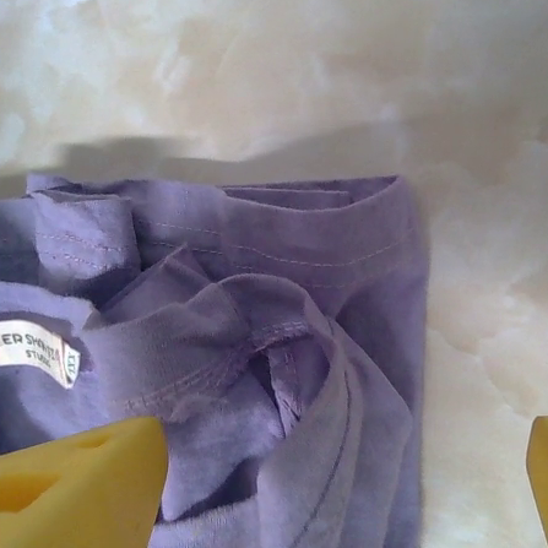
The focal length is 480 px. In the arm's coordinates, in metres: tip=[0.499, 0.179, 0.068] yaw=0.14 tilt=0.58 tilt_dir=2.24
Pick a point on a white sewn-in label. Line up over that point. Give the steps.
White sewn-in label: at (14, 342)
Where the gripper would land: (394, 391)
Error right in the picture ≈ -0.122 m
Error up in the picture ≈ 0.011 m
Picture right, in the arm's axes = (cos(yaw), sin(yaw)) = (cos(0.14), sin(0.14)) = (0.990, 0.140)
Picture up, in the arm's axes = (-sin(yaw), cos(yaw)) = (-0.140, 0.990)
Move = error right * picture right + error up * picture up = -0.122 * (0.990, 0.140) + 0.011 * (-0.140, 0.990) = (-0.122, -0.006) m
New position = tip + move = (0.499, 0.179) + (-0.122, -0.006) = (0.377, 0.173) m
Distance to move = sqrt((-0.122)^2 + (-0.006)^2) = 0.122 m
Lined up to begin with (within 0.02 m)? 0.122 >= 0.02, so no
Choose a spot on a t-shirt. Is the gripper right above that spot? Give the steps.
T-shirt: at (248, 315)
Where the gripper would land: (394, 391)
Error right in the picture ≈ -0.040 m
Error up in the picture ≈ 0.021 m
Picture right, in the arm's axes = (cos(yaw), sin(yaw)) = (cos(0.14), sin(0.14)) = (0.990, 0.140)
Picture up, in the arm's axes = (-sin(yaw), cos(yaw)) = (-0.140, 0.990)
Move = error right * picture right + error up * picture up = -0.040 * (0.990, 0.140) + 0.021 * (-0.140, 0.990) = (-0.043, 0.015) m
New position = tip + move = (0.499, 0.179) + (-0.043, 0.015) = (0.456, 0.194) m
Distance to move = sqrt((-0.043)^2 + 0.015^2) = 0.046 m
Lined up (within 0.02 m)? 0.046 >= 0.02, so no
